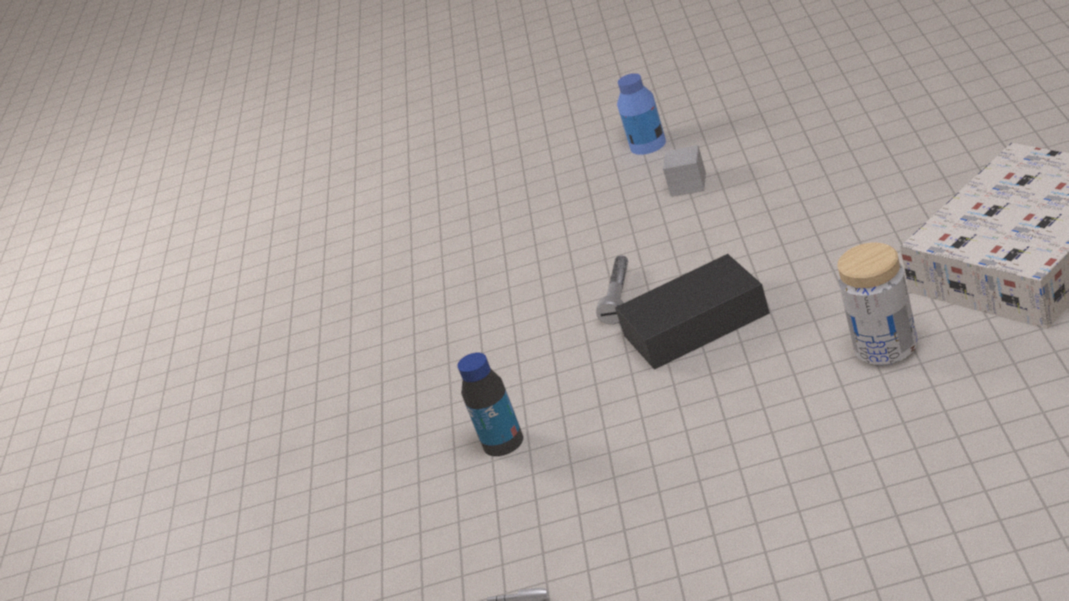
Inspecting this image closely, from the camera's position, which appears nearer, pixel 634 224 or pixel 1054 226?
pixel 1054 226

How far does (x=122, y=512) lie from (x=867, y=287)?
0.813m

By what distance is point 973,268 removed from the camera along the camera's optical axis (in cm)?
154.4

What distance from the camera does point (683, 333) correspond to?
1641 millimetres

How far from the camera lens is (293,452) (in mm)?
1716

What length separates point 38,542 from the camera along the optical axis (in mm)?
1717

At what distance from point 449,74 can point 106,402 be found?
30.30 inches

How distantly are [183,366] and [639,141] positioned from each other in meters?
0.623

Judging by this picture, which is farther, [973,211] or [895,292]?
[973,211]

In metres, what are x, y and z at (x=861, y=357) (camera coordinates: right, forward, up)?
(0.314, 1.552, -0.055)

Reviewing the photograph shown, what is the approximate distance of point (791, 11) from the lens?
7.350 ft

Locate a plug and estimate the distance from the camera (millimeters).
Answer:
[524,595], 1414 millimeters

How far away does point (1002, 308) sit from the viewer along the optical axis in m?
1.547

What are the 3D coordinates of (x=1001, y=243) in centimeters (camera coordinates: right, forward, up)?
(45.0, 155.4, 5.5)

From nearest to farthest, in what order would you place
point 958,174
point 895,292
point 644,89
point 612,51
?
1. point 895,292
2. point 958,174
3. point 644,89
4. point 612,51

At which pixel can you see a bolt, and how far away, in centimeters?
(613, 292), 174.7 centimeters

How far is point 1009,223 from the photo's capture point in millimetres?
1577

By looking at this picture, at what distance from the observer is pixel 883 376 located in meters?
1.534

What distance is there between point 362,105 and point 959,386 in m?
1.176
